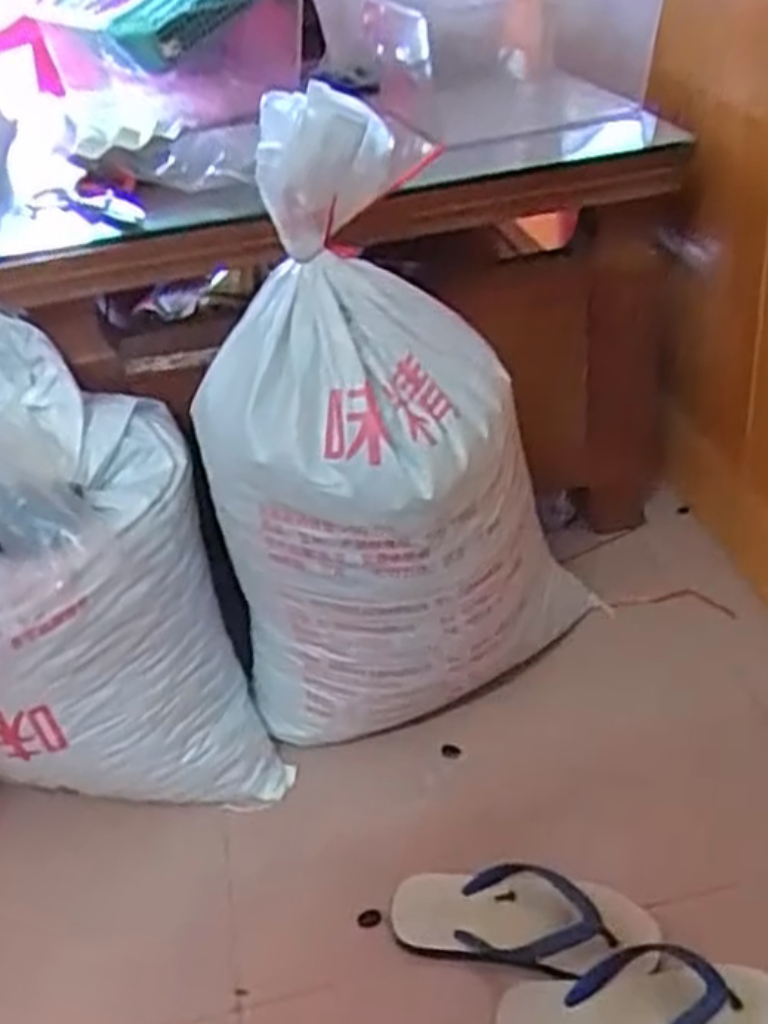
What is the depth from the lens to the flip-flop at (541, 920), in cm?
92.5
